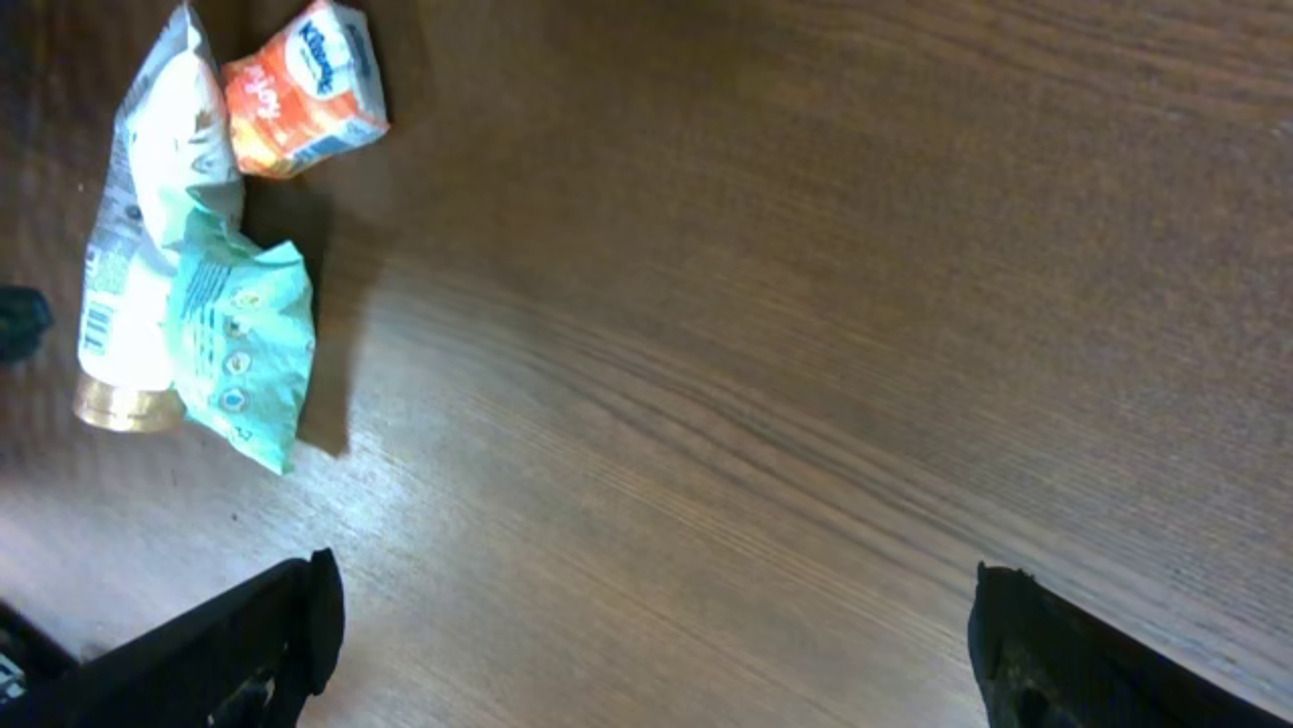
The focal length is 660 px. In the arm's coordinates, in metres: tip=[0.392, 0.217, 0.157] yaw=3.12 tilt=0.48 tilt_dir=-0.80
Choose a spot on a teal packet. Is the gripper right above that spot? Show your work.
Teal packet: pixel (239, 326)
Going straight down, the gripper lands at: (793, 416)
Error right in the image ≈ -0.242 m
Error up in the image ≈ 0.030 m
Image right, in the arm's axes = (cos(yaw), sin(yaw)) = (cos(3.12), sin(3.12)) = (-1.000, 0.022)
Image up, in the arm's axes = (-sin(yaw), cos(yaw)) = (-0.022, -1.000)
Move = error right · image right + error up · image up = -0.242 · (-1.000, 0.022) + 0.030 · (-0.022, -1.000) = (0.241, -0.035) m
Goal = tip + move = (0.392, 0.217) + (0.241, -0.035) = (0.633, 0.182) m
Length of the move = √(0.241² + (-0.035)²) = 0.244 m
Lined up (within 0.02 m)? 0.244 ≥ 0.02, so no
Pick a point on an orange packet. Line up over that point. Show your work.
Orange packet: pixel (304, 89)
Going straight down, the gripper lands at: (793, 416)
Error right in the image ≈ -0.207 m
Error up in the image ≈ 0.132 m
Image right, in the arm's axes = (cos(yaw), sin(yaw)) = (cos(3.12), sin(3.12)) = (-1.000, 0.022)
Image up, in the arm's axes = (-sin(yaw), cos(yaw)) = (-0.022, -1.000)
Move = error right · image right + error up · image up = -0.207 · (-1.000, 0.022) + 0.132 · (-0.022, -1.000) = (0.204, -0.137) m
Goal = tip + move = (0.392, 0.217) + (0.204, -0.137) = (0.596, 0.080) m
Length of the move = √(0.204² + (-0.137)²) = 0.246 m
Already lined up (within 0.02 m)? 0.246 ≥ 0.02, so no
